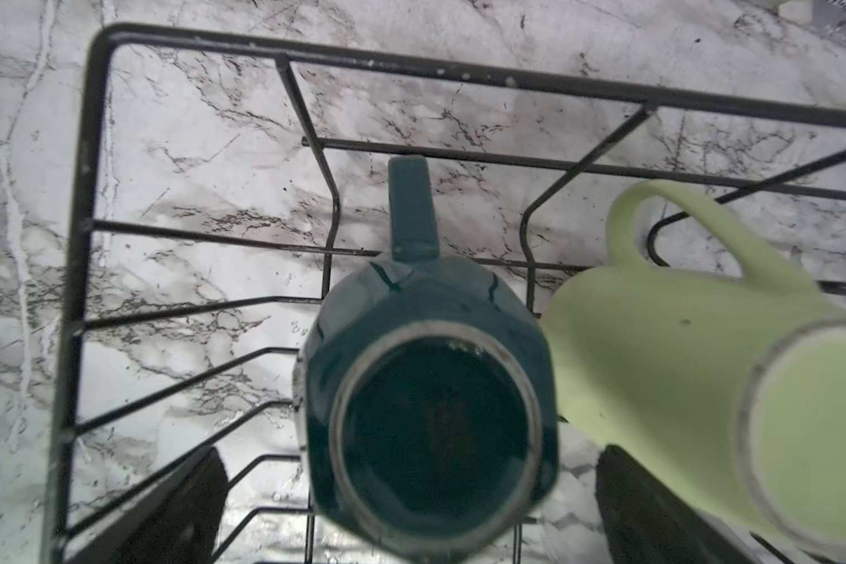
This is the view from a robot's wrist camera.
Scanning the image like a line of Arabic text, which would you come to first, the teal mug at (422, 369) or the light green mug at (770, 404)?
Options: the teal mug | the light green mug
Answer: the light green mug
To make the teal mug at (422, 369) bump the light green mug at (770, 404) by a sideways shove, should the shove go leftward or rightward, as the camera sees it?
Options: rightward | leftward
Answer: rightward
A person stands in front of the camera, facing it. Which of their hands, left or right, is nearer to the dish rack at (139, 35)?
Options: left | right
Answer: right
